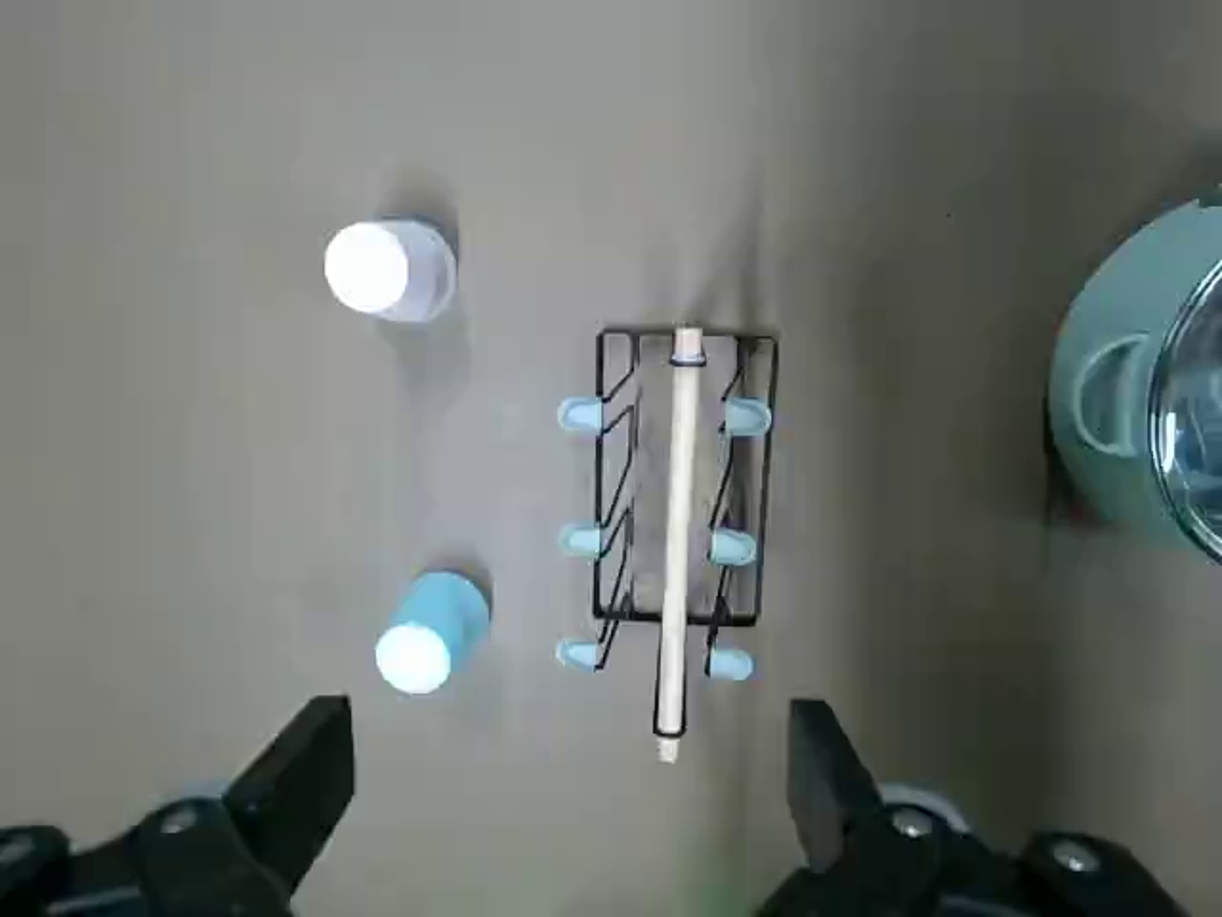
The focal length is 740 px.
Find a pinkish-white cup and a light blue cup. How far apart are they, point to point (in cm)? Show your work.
Pinkish-white cup: pixel (392, 270), depth ~ 48.5 cm
Light blue cup: pixel (436, 631), depth ~ 52.9 cm
Offset across the image ~ 24.7 cm
Depth offset = 52.9 - 48.5 = 4.4 cm
Straight-line distance = sqrt(offset across the image**2 + depth offset**2) = sqrt(24.7**2 + 4.4**2) = 25.1 cm
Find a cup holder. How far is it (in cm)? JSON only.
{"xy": [678, 497], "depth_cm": 39.9}
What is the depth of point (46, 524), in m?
0.63
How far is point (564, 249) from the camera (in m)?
0.55
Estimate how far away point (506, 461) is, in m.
0.59
